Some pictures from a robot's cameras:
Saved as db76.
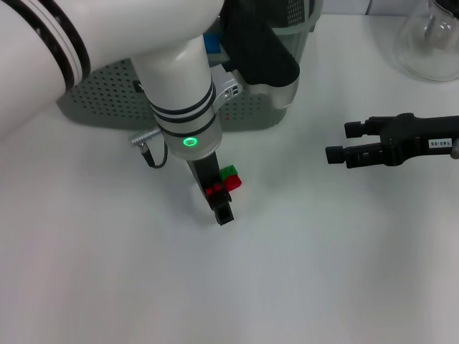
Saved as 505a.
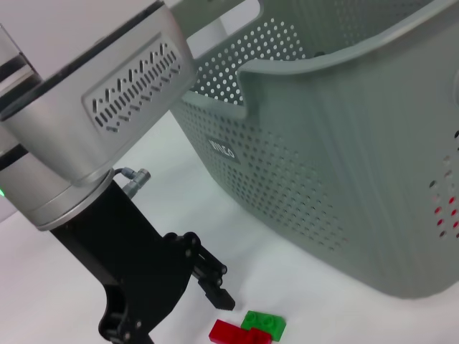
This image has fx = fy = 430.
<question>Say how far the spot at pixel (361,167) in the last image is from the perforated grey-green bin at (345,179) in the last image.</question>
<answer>1.5 cm.</answer>
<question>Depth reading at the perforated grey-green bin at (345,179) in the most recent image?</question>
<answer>24.1 cm.</answer>
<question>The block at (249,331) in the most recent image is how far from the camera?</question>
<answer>33.4 cm.</answer>
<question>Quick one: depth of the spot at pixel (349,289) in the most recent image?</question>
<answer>33.6 cm.</answer>
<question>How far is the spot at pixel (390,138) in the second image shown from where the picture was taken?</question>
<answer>21.5 cm.</answer>
